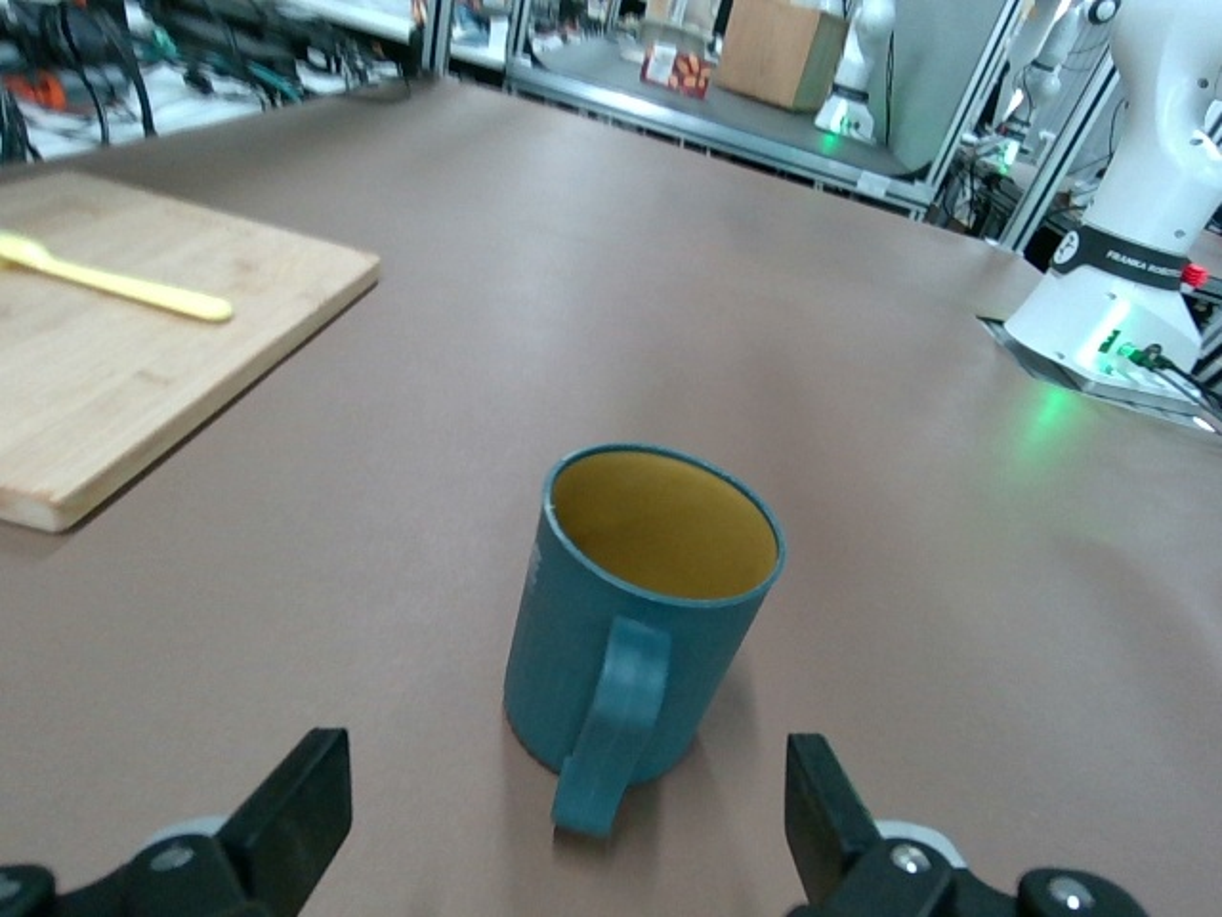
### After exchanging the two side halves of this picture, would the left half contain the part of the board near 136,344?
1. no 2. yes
1

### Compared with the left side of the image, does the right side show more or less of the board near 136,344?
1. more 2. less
2

